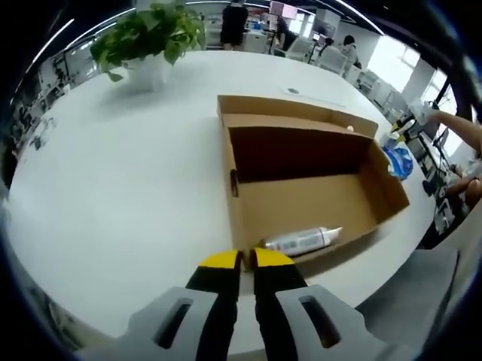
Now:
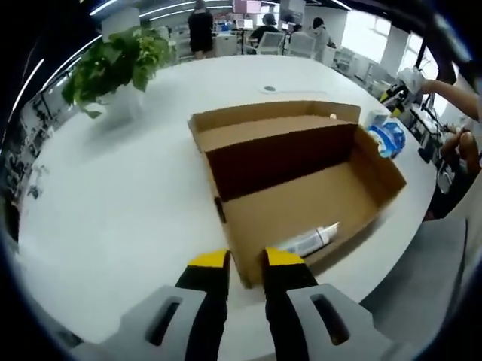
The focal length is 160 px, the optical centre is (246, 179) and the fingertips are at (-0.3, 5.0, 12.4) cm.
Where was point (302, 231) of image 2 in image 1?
[305, 229]
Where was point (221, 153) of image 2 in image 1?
[244, 132]
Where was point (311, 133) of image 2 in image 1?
[330, 136]
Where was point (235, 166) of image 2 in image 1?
[254, 149]
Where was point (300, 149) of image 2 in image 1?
[316, 149]
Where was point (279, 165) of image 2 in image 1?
[294, 160]
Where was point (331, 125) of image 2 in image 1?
[350, 133]
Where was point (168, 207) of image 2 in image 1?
[177, 180]
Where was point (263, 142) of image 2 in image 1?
[285, 132]
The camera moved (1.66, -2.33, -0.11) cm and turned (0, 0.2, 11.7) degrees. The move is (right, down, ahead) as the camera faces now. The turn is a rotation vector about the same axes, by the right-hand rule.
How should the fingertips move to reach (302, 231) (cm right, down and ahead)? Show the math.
In image 1: (305, 229)
Lens distortion: too large to triangulate
Estimated depth: about 21.7 cm
Right of the camera: about 8.3 cm
Down from the camera: about 7.8 cm
From the fingertips = (right, down, depth) - fingertips = (8.3, 7.8, 21.7) - (-0.3, 5.0, 12.4) = (8.6, 2.8, 9.3) cm
Between the fingers? no
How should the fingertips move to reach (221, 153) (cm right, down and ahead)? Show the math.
In image 1: (244, 132)
Lens distortion: small
With the camera's turn undone = (244, 132) rotated by (0, -0.2, -11.7) degrees = (234, 133)
Disparity in y = 133 - 153 = -20 px
Pixels from centre = 133 - 179 = -46 px
Depth = (focal length * move down - pixels from centre * move ahead) / disparity = (160 * (-2.33) - (-46) * (-0.11)) / (-20) = (-372.8 - 5.06) / (-20) = -377.86 / (-20) = 18.9 cm
Right of the camera = (x - centre x) * depth / focal length = (221 - 246) * 18.9 / 160 = -3.0 cm
Down from the camera = (y - centre y) * depth / focal length = (153 - 179) * 18.9 / 160 = -3.1 cm
From the fingertips = (right, down, depth) - fingertips = (-3.0, -3.1, 18.9) - (-0.3, 5.0, 12.4) = (-2.7, -8.1, 6.5) cm
Between the fingers? no
